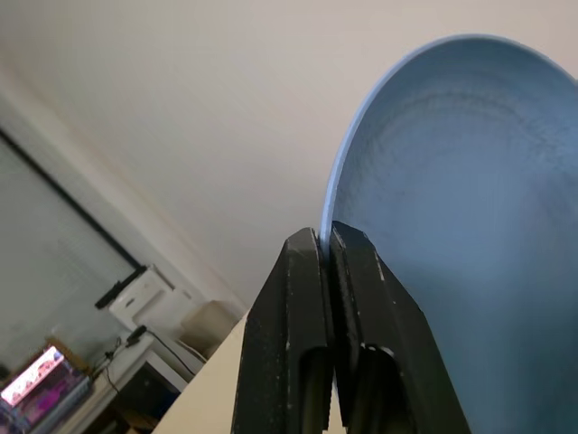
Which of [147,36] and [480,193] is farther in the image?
[147,36]

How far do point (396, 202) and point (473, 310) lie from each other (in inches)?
2.14

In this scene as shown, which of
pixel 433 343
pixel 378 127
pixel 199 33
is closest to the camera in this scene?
pixel 433 343

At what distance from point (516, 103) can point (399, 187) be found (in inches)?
3.13

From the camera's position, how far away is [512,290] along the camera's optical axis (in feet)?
0.493

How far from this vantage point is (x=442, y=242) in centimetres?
14.0

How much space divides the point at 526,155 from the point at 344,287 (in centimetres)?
15.0

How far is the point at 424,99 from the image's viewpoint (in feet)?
0.447

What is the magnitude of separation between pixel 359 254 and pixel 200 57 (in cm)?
83.5

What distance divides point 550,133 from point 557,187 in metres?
0.027

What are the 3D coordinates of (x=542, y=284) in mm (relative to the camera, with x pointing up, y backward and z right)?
(-30, -155, 114)

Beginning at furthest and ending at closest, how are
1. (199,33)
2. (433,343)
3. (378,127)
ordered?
(199,33)
(378,127)
(433,343)

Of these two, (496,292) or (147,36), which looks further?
(147,36)

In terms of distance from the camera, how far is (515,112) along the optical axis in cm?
16.3

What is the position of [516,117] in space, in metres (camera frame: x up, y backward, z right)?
(0.046, -0.164, 0.108)

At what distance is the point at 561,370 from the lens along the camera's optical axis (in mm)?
139

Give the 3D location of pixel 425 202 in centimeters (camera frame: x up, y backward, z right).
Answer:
(0.6, -14.0, 5.6)

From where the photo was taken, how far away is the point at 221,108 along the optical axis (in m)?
0.854

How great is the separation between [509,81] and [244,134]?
2.477 ft

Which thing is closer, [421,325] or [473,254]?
[421,325]

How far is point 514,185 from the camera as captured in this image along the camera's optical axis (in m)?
0.165

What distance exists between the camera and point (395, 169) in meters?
0.134

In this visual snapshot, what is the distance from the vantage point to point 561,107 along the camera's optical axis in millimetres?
164
